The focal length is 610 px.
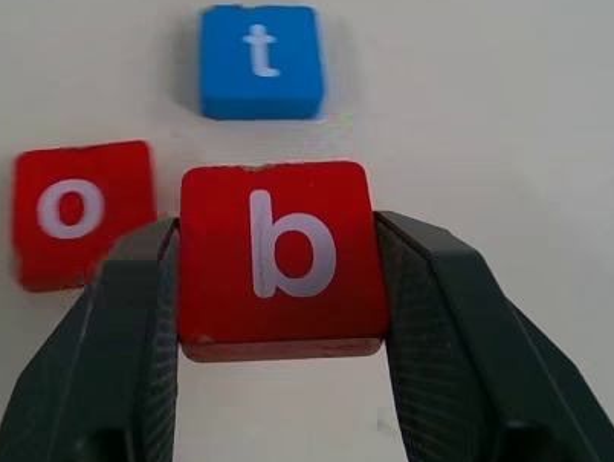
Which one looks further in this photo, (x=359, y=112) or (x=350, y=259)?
(x=359, y=112)

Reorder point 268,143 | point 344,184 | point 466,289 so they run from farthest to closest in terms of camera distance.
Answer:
point 268,143, point 344,184, point 466,289

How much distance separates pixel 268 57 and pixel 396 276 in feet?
0.27

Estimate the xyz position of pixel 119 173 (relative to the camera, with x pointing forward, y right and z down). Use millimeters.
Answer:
(131, -42, -13)

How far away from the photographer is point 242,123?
152 mm

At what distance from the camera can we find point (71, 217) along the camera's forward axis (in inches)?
4.90

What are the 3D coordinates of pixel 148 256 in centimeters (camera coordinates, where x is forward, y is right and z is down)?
(8.0, -2.1, 0.3)

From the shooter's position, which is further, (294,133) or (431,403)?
(294,133)

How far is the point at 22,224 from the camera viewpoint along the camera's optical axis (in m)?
0.12

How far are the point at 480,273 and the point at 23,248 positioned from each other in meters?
0.09

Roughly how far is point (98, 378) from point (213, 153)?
0.09 meters

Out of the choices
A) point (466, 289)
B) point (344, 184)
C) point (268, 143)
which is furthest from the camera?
point (268, 143)

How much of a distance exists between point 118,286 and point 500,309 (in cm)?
4.5

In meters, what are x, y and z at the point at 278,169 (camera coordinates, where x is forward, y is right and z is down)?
(0.103, -0.005, -0.011)

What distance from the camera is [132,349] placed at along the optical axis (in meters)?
0.06

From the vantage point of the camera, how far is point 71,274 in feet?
0.40

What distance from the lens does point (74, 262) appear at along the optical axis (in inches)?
4.76

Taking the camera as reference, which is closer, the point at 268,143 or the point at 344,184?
the point at 344,184

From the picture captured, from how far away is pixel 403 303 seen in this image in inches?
3.41

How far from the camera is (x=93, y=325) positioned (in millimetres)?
66

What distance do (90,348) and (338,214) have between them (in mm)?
48

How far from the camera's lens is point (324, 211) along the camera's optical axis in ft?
0.33
